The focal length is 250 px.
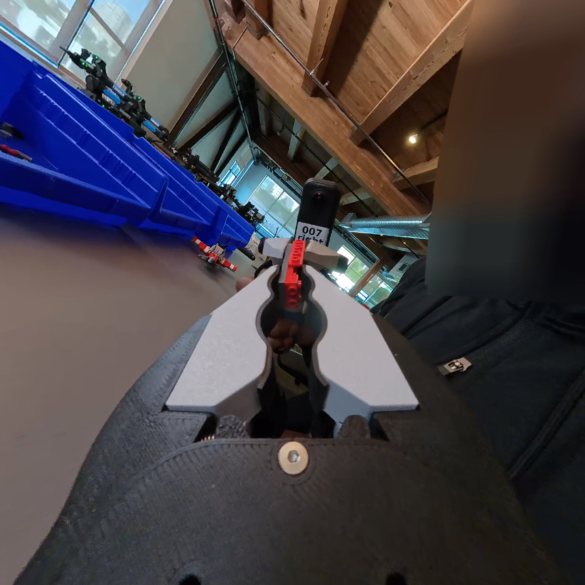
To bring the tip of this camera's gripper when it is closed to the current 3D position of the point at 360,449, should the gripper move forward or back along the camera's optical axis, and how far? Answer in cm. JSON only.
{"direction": "back", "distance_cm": 10.1}

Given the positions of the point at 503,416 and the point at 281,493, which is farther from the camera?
the point at 503,416

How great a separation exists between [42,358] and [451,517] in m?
0.217

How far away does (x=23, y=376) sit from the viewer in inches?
5.54

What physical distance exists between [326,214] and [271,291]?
21.2 centimetres

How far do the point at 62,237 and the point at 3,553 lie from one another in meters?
0.272

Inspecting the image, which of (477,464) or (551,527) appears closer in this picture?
(477,464)

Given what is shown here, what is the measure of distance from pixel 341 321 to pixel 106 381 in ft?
0.577

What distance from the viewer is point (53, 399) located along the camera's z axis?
0.465 feet

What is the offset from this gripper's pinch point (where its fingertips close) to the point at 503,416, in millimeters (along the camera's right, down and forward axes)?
(131, 93, 0)

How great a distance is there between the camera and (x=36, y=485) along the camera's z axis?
11.1 cm

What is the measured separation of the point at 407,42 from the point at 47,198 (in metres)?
3.933

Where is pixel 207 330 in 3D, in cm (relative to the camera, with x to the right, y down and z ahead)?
(-3.0, 1.4, 8.8)

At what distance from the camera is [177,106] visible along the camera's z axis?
4.615 metres

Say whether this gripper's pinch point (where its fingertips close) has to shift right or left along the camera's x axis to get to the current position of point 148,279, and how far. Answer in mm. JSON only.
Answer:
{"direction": "left", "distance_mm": 186}

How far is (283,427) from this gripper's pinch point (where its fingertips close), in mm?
196

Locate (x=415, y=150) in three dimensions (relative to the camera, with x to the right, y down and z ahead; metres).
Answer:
(2.023, -2.328, 4.029)

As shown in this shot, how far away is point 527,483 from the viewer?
0.422ft

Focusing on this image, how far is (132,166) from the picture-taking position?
377 millimetres

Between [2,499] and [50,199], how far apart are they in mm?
269

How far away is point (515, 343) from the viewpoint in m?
0.180

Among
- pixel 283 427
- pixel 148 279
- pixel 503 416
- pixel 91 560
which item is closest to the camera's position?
pixel 91 560

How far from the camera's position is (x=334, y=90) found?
4.250 metres

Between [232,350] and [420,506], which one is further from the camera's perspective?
[232,350]

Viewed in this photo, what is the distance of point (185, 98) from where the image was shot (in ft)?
15.315

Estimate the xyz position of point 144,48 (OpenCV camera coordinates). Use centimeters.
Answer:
(-198.5, -327.7, 329.3)

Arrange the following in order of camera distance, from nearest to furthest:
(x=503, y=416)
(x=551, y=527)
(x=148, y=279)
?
(x=551, y=527), (x=503, y=416), (x=148, y=279)
